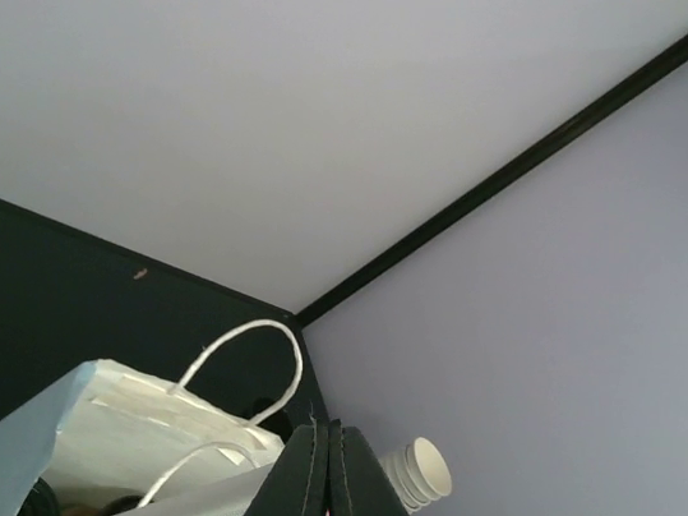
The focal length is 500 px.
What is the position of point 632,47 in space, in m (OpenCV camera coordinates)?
(0.488, -0.355, 0.872)

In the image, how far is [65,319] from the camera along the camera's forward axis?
0.645 meters

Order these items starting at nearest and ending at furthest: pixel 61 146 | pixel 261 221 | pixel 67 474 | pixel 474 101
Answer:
1. pixel 67 474
2. pixel 61 146
3. pixel 474 101
4. pixel 261 221

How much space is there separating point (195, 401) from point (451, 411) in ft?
2.126

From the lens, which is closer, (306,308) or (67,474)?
(67,474)

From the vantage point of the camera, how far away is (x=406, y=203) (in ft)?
3.270

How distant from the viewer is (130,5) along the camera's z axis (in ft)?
1.847

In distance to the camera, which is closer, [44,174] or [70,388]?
[70,388]

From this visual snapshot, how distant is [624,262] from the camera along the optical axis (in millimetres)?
847

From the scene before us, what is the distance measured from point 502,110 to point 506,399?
0.502 m

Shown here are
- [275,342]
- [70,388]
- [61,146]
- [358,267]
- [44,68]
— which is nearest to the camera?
[70,388]

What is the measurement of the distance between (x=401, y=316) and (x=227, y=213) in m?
0.426

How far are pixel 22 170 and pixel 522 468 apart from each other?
2.916 ft

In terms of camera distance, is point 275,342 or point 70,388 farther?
point 275,342

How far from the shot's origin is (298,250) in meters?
1.003

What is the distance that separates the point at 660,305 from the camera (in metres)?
0.795

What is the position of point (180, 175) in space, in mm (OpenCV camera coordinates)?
(-252, -127, 767)

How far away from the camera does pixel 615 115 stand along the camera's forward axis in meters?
0.941

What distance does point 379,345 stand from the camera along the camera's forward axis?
106.2 centimetres

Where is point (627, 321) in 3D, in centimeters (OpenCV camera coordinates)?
(45.6, 10.2, 81.4)

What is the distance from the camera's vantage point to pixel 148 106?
0.663 m

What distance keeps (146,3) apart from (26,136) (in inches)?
9.54

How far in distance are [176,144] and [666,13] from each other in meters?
0.810
